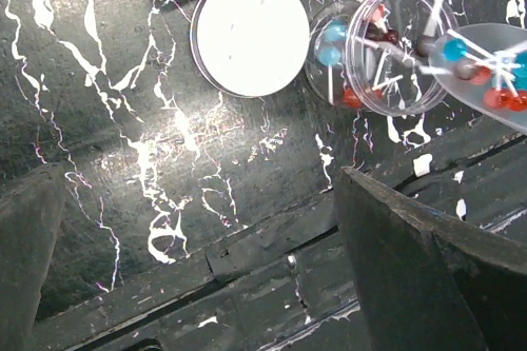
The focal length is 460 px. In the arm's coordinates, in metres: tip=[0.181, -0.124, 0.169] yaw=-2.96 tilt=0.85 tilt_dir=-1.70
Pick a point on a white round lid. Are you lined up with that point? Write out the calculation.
White round lid: at (251, 23)
Going straight down, the gripper lands at: (122, 128)
Offset right in the picture ≈ 0.085 m
Offset up in the picture ≈ 0.070 m
Picture right, in the arm's axes = (cos(yaw), sin(yaw)) = (cos(-2.96), sin(-2.96)) = (-0.984, -0.181)
Picture up, in the arm's axes = (-sin(yaw), cos(yaw)) = (0.181, -0.984)
Move = offset right · picture right + offset up · picture up = 0.085 · (-0.984, -0.181) + 0.070 · (0.181, -0.984) = (-0.071, -0.084) m
Goal = tip + move = (0.181, -0.124) + (-0.071, -0.084) = (0.110, -0.208) m
Length of the move = √((-0.071)² + (-0.084)²) = 0.110 m
Lined up (within 0.02 m)? 0.110 ≥ 0.02, so no
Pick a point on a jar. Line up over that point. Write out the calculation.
Jar: at (372, 41)
Going straight down, the gripper lands at: (122, 128)
Offset right in the picture ≈ 0.150 m
Offset up in the picture ≈ 0.056 m
Picture right, in the arm's axes = (cos(yaw), sin(yaw)) = (cos(-2.96), sin(-2.96)) = (-0.984, -0.181)
Picture up, in the arm's axes = (-sin(yaw), cos(yaw)) = (0.181, -0.984)
Move = offset right · picture right + offset up · picture up = 0.150 · (-0.984, -0.181) + 0.056 · (0.181, -0.984) = (-0.137, -0.082) m
Goal = tip + move = (0.181, -0.124) + (-0.137, -0.082) = (0.044, -0.206) m
Length of the move = √((-0.137)² + (-0.082)²) = 0.160 m
Lined up already (within 0.02 m)? 0.160 ≥ 0.02, so no
